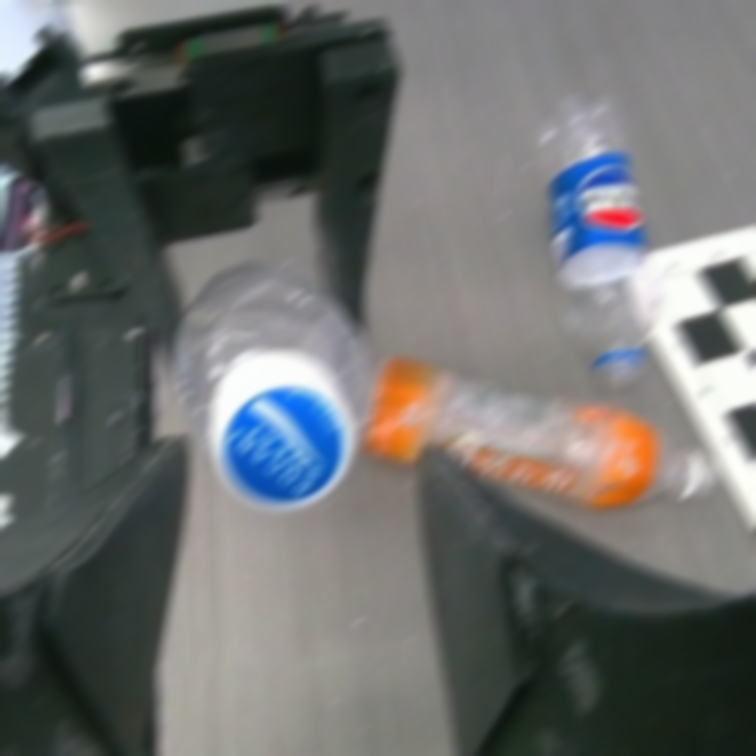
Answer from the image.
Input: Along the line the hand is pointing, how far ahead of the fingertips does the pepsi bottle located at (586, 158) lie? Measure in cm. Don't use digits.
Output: thirty-six centimetres
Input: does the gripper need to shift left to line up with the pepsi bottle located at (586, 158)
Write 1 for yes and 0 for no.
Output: 0
